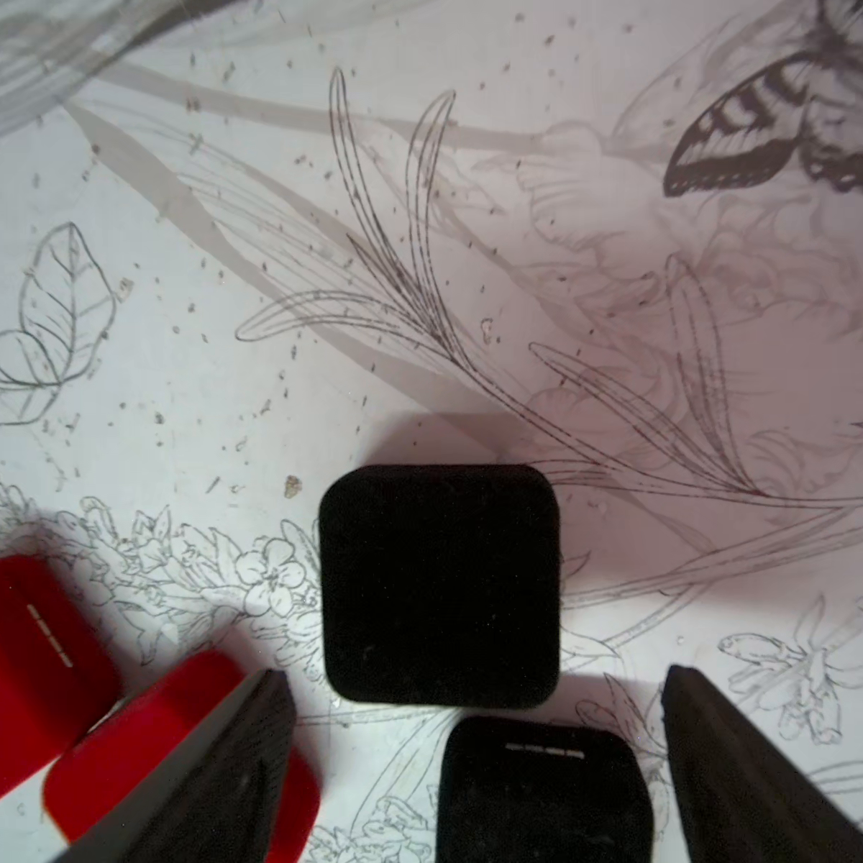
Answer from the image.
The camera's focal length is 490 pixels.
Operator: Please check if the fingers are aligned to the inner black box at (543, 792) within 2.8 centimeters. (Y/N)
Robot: N.
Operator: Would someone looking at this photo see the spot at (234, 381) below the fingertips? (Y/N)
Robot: N.
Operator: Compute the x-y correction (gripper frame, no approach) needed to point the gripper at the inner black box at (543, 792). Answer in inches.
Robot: Go 0.7 inches right and 1.7 inches down.
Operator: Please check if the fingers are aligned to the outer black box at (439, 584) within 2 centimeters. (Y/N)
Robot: Y.
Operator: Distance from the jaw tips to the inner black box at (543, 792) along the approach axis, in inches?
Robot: 0.3 inches more.
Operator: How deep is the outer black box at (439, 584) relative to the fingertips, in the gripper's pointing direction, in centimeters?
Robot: 2.6 centimeters or so.
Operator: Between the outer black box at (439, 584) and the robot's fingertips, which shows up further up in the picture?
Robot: The outer black box at (439, 584) is further up in the picture.
